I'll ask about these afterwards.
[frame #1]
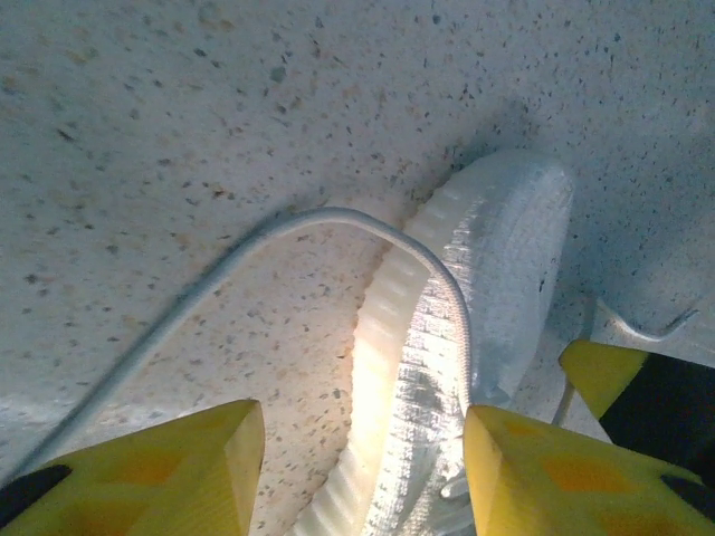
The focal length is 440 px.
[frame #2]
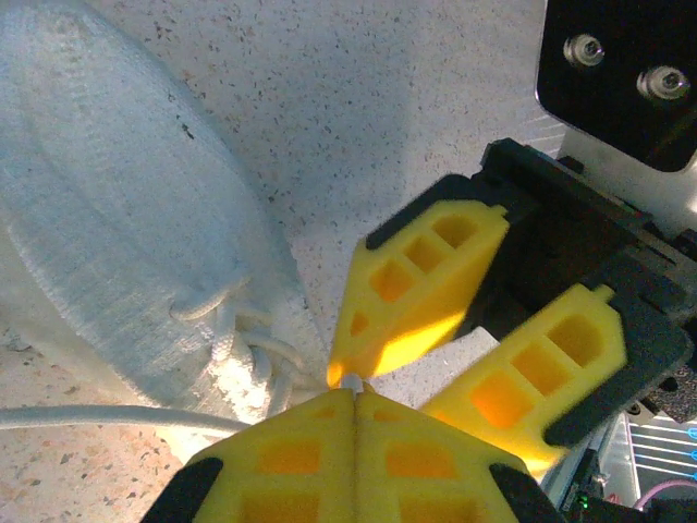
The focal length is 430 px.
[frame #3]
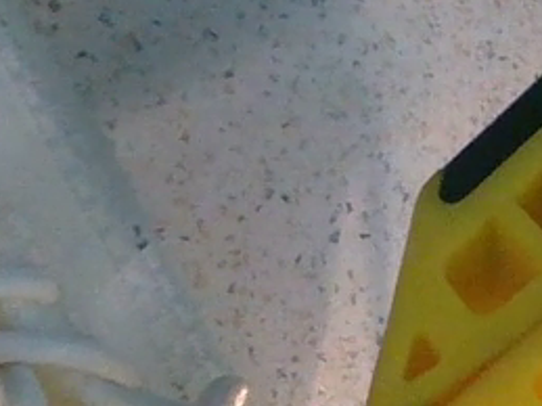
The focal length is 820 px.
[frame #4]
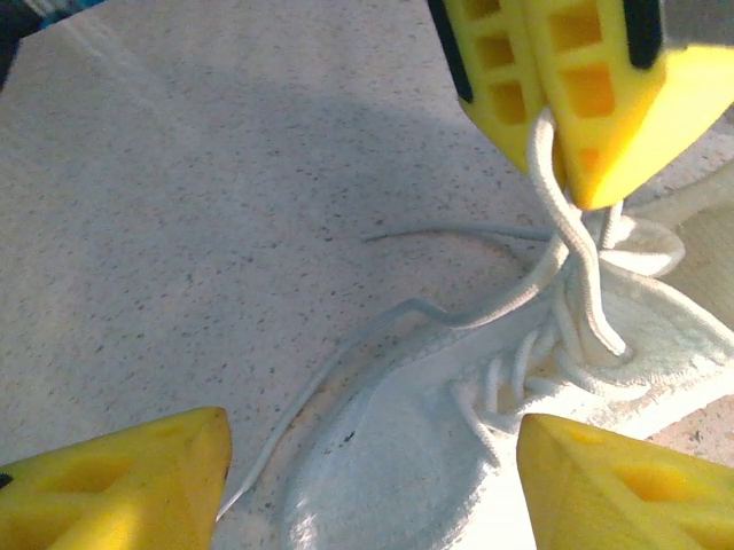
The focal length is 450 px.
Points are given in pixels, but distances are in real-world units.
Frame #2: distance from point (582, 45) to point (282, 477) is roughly 11.0cm
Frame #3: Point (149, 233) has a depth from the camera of 15.4cm.
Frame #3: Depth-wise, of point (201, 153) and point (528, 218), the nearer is point (528, 218).
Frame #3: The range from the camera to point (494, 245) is 11.1cm.
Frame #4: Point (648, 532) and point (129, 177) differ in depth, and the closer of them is point (648, 532).
